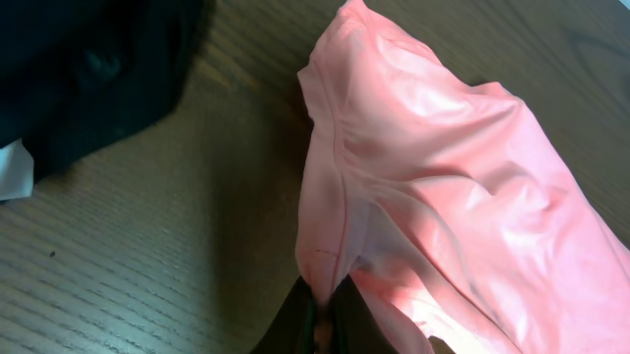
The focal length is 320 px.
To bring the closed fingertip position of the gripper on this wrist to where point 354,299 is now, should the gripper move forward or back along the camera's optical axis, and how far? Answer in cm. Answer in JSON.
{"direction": "back", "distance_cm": 2.0}

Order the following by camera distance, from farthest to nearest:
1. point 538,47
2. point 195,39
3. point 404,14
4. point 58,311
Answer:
point 538,47 > point 404,14 > point 195,39 > point 58,311

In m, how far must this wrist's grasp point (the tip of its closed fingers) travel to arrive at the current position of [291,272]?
0.113

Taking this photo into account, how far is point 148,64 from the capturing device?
15.9 cm

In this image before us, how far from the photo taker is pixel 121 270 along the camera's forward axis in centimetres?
17.3

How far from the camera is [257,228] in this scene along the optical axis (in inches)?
7.90

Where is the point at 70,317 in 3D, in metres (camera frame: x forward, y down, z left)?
(0.163, 0.072, 0.128)

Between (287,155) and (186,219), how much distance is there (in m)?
0.075

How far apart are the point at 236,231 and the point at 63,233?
0.294 ft

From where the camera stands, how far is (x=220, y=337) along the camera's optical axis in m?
0.185

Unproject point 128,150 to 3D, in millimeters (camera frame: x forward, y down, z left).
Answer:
(183, -16, 109)

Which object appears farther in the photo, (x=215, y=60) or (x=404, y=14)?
(x=404, y=14)

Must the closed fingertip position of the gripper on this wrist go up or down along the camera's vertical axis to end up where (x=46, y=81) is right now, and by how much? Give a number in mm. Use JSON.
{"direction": "up", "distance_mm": 72}

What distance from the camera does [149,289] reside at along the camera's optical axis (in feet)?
0.579

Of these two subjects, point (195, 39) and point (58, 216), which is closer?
point (58, 216)

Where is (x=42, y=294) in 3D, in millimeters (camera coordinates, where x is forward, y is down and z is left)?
(161, 59, 140)

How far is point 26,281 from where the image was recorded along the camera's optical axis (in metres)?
0.159

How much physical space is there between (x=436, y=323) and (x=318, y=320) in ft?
0.597

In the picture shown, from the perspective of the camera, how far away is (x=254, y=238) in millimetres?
199

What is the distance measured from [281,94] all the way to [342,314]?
176 mm

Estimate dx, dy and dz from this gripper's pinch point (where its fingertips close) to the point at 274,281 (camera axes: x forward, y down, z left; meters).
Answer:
(0.104, 0.031, 0.026)

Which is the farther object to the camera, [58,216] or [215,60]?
[215,60]

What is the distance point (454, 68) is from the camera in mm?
276

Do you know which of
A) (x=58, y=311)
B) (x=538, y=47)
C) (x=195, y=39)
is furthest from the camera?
(x=538, y=47)

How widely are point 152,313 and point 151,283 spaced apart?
16 millimetres

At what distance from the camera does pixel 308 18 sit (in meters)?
0.236

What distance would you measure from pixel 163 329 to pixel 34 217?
8.9cm
